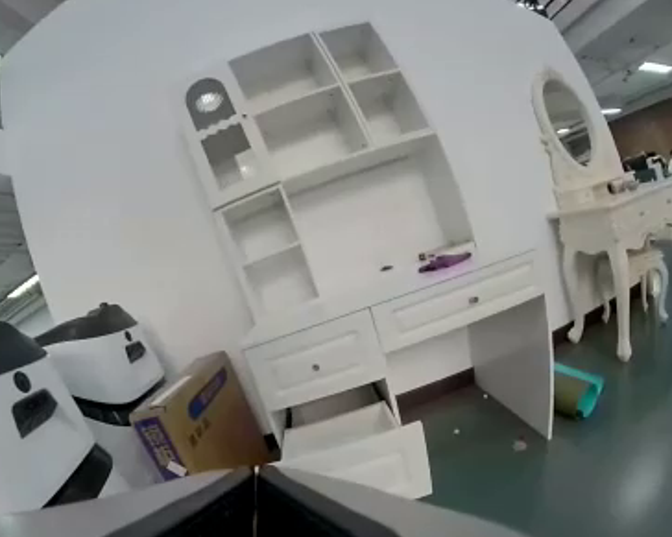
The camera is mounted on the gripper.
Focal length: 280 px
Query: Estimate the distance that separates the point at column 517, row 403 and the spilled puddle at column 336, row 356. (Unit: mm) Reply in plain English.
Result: This photo doesn't show any spilled puddle.
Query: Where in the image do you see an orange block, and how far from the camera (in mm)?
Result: There isn't an orange block in this view.
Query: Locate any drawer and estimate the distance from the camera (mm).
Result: column 364, row 443, 523 millimetres
